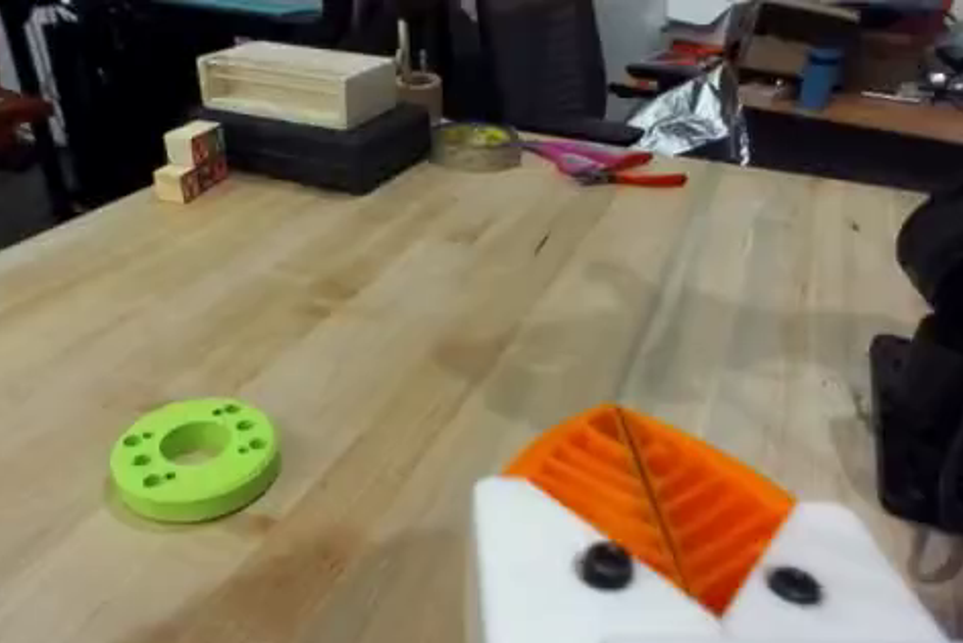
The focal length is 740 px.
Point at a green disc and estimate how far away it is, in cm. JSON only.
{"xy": [192, 458], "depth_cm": 42.1}
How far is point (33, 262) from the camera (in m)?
0.63
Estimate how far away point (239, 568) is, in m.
0.36
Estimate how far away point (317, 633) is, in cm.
33.3
